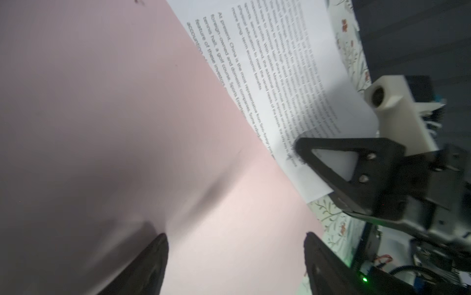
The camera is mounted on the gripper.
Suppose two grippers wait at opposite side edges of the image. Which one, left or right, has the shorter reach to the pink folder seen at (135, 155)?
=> Left
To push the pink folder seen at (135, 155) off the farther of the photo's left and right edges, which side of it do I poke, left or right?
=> Left
